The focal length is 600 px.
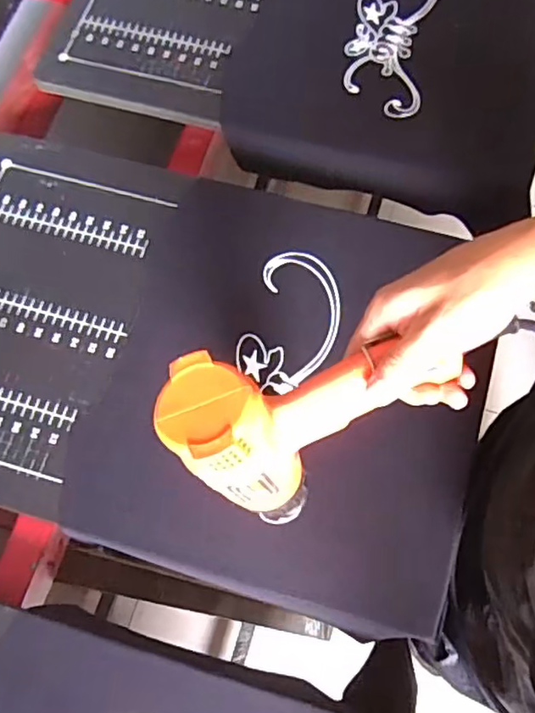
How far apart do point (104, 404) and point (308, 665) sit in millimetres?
587

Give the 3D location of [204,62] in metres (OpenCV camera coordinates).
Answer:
(-0.073, -0.353, 0.769)

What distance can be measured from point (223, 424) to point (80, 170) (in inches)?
18.95

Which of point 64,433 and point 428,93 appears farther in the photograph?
point 428,93

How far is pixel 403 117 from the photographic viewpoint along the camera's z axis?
0.721 meters

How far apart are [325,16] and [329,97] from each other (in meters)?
0.128

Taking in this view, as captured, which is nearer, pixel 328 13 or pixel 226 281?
pixel 226 281

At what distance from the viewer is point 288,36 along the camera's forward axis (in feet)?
2.566

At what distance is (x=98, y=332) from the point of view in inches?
24.78

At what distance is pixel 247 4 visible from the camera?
0.804 meters

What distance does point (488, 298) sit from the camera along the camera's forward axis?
0.332 metres

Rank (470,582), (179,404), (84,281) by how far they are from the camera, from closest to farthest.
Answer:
(179,404) < (470,582) < (84,281)

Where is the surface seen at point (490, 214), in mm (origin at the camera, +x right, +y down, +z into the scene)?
(272, -167, 729)

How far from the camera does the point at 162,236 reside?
2.198 ft

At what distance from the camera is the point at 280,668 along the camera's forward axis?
1000mm

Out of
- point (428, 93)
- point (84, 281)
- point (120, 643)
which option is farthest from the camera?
point (428, 93)

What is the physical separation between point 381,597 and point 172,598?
1.132 ft

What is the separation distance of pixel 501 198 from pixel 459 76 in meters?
0.163

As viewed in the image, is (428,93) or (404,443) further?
(428,93)

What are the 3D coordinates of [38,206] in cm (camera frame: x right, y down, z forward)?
(-25.3, -16.2, 69.5)

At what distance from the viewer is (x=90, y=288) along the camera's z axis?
0.651 m

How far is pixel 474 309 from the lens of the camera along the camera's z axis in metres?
0.332

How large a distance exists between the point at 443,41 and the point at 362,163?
19.6 cm
